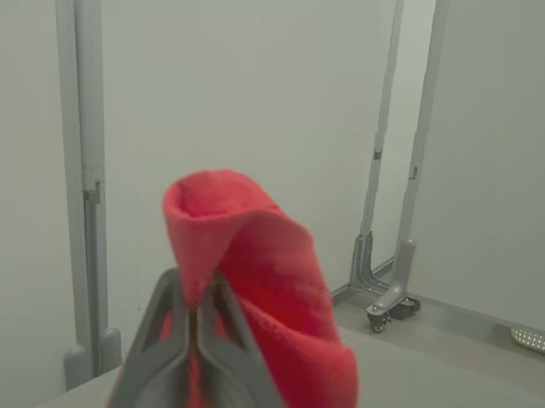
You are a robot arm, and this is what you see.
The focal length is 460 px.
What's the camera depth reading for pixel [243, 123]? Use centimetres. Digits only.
89
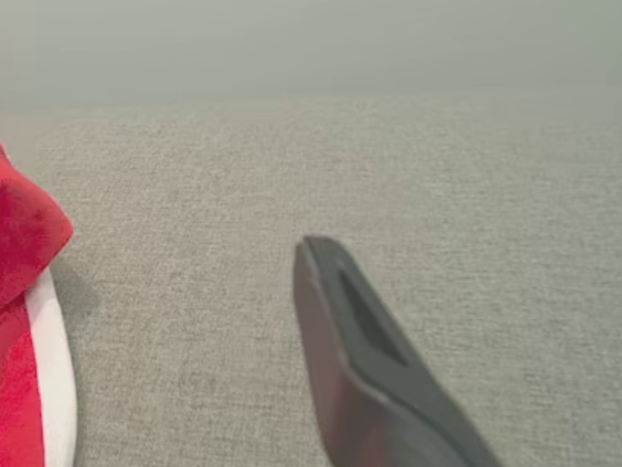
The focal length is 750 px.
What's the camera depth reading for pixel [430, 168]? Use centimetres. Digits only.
33
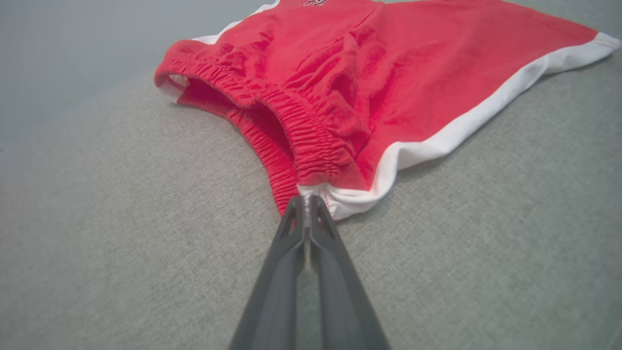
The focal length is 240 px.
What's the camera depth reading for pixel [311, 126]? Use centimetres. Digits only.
11
